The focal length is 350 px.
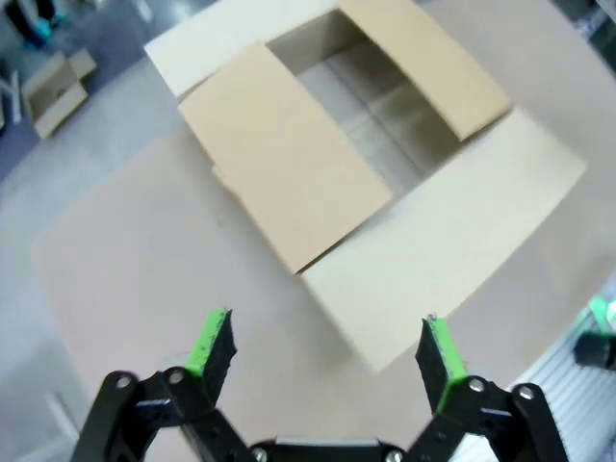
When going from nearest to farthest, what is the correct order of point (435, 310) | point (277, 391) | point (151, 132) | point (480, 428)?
point (480, 428), point (435, 310), point (277, 391), point (151, 132)

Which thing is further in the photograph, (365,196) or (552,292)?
(552,292)

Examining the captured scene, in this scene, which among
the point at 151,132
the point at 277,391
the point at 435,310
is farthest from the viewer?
the point at 151,132

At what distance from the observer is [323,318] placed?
43.3 centimetres

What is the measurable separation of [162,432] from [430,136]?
0.572 meters

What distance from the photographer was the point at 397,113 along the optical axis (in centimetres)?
47.4

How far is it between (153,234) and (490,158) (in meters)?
0.440

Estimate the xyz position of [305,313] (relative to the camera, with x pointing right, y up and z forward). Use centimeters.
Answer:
(-0.3, -9.7, 43.4)

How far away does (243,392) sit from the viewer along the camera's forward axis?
0.419m

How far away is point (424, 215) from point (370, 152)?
0.519ft

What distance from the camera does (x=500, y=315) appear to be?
1.432ft

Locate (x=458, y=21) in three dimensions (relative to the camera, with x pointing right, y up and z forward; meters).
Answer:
(0.274, 0.391, 0.511)

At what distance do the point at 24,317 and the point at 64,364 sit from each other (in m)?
0.302

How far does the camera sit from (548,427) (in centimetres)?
7.1

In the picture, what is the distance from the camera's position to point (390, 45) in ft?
1.193

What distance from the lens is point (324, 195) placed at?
0.340 metres

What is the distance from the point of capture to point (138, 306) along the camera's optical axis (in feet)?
1.429

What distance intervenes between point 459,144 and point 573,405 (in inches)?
24.95

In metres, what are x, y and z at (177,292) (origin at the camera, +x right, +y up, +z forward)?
(-0.173, -0.074, 0.439)

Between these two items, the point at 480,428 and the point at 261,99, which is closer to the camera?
the point at 480,428

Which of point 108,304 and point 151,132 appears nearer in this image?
point 108,304

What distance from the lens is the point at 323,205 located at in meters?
0.339

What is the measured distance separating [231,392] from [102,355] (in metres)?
0.199
